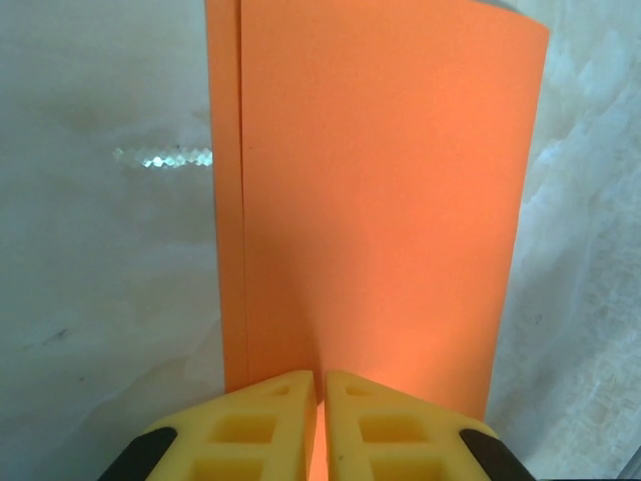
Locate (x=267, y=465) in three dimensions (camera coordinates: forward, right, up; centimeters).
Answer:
(5.6, -0.7, -3.2)

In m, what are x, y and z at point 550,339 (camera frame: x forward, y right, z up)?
(0.179, 0.108, -0.044)

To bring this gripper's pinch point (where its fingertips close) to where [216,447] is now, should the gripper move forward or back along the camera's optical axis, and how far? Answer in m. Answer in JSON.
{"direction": "back", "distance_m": 0.035}

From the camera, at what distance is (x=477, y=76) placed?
104mm

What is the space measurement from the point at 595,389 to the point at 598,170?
15.0cm

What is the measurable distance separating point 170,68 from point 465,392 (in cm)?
13.5

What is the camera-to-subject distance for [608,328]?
0.751ft

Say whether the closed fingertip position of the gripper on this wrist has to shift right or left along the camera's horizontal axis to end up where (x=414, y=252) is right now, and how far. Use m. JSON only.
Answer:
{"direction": "right", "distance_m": 0.026}

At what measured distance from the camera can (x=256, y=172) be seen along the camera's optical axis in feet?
0.238

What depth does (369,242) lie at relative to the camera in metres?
0.093

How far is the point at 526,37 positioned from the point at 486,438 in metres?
0.111

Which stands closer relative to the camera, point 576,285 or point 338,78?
point 338,78

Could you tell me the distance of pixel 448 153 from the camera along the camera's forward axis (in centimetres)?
10.3

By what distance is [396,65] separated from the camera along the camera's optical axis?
86mm

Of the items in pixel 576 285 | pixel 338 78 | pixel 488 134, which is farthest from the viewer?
pixel 576 285

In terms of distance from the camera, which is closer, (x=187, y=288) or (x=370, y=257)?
(x=187, y=288)

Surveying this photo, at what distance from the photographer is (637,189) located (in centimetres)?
20.5

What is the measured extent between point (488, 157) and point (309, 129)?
6.4 centimetres

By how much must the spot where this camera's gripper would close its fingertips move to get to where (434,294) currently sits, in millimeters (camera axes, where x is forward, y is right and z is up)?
(20, 34, 20)

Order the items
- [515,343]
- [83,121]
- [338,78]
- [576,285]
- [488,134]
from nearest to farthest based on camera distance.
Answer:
[83,121]
[338,78]
[488,134]
[515,343]
[576,285]

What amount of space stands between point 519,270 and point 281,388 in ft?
0.350

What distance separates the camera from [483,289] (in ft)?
0.428

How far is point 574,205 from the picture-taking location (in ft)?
0.530

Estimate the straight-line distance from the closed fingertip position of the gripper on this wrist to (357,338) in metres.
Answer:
0.015

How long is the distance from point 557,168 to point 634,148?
0.080 m

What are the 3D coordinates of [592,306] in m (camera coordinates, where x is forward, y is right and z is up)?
(0.203, 0.145, -0.032)

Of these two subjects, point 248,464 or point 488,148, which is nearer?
point 248,464
